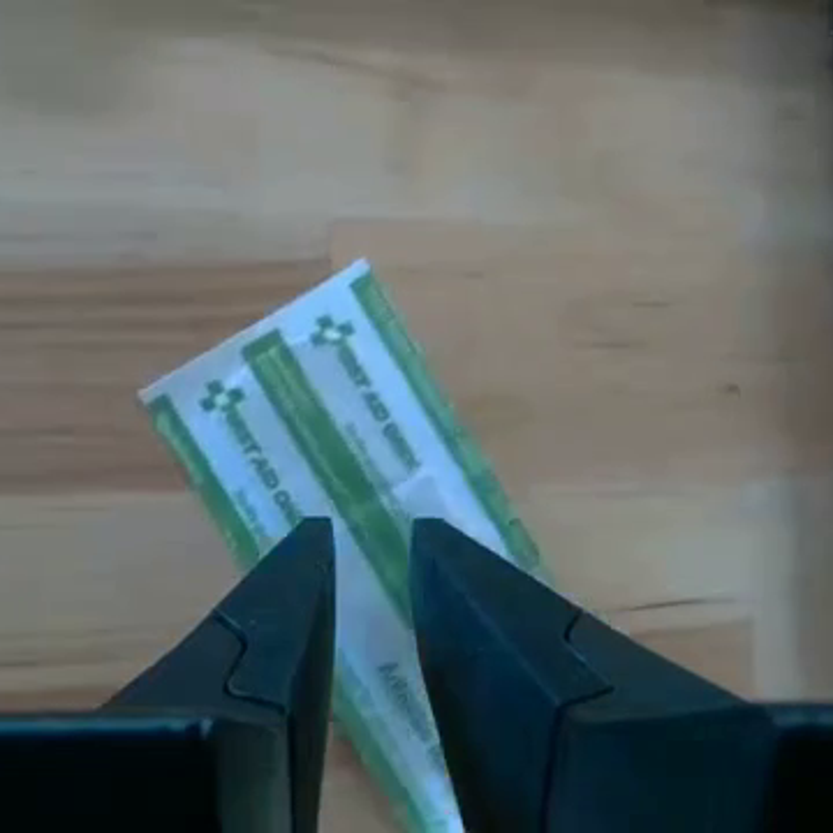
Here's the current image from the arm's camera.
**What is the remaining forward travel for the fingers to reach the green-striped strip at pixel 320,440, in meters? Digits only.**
0.018

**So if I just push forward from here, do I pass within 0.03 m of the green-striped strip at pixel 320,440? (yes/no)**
Yes

